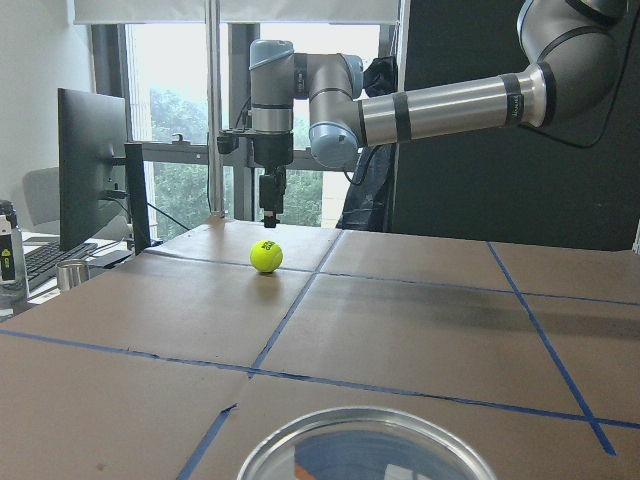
The spot at (66, 450) sits 0.439 m from the camera.
Comparing the spot at (327, 367) and the spot at (215, 109), the more distant object is the spot at (215, 109).
The distance from the camera to the spot at (101, 104) is 1.064 m.
Along the camera's viewing axis, the spot at (539, 348) is 0.678 m out.
Given the spot at (219, 423) and the spot at (6, 226), the farther one from the lens is the spot at (6, 226).
